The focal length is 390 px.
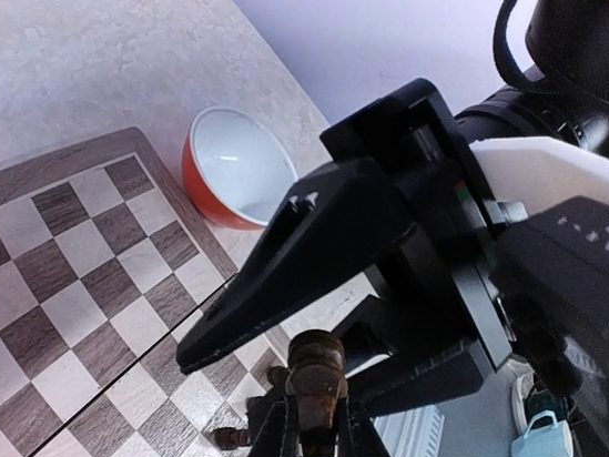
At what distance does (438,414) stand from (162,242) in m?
0.418

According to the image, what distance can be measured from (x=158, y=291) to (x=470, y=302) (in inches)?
7.88

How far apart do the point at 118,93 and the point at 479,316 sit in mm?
342

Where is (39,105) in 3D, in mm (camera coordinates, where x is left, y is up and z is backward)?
(209, 95, -249)

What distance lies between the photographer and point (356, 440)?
7.3 cm

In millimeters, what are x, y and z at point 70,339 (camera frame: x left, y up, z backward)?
(129, -62, -184)

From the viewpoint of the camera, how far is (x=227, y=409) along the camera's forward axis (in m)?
0.238

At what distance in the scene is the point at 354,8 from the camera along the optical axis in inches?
23.19

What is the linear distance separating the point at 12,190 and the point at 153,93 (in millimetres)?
197

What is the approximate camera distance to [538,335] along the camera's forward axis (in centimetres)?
6.2

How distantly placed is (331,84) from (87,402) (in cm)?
63.2

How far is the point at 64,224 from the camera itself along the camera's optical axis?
0.210 meters

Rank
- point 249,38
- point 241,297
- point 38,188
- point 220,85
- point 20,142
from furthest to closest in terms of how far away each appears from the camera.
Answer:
point 249,38, point 220,85, point 20,142, point 38,188, point 241,297

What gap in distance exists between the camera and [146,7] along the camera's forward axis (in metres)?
0.400

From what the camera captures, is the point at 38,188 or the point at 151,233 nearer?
the point at 38,188

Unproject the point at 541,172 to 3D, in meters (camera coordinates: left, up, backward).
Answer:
(-0.056, 0.013, -0.080)

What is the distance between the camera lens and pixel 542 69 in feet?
0.383

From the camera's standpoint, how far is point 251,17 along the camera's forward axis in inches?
26.01

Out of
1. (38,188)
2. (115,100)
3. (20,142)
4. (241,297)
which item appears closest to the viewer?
(241,297)

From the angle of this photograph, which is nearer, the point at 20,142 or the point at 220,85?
the point at 20,142

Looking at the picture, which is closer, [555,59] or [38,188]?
[555,59]

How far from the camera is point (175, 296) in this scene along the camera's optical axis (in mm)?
250

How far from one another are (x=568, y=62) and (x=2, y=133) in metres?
0.327
